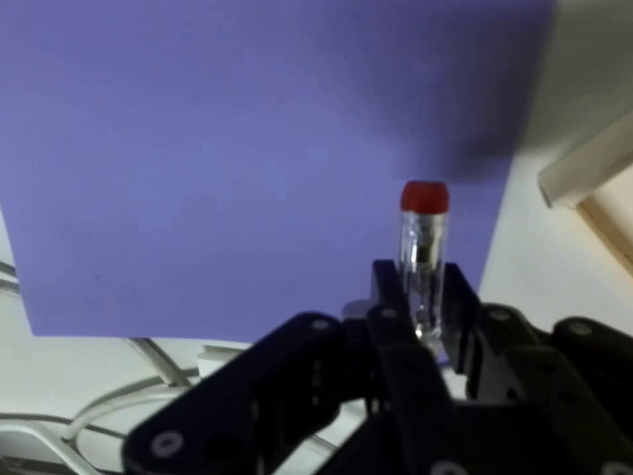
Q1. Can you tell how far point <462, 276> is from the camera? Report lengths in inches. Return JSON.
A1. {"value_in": 6.0}

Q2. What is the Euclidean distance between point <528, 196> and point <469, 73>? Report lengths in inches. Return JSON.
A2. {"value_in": 2.6}

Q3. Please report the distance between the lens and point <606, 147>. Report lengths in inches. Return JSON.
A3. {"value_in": 7.9}

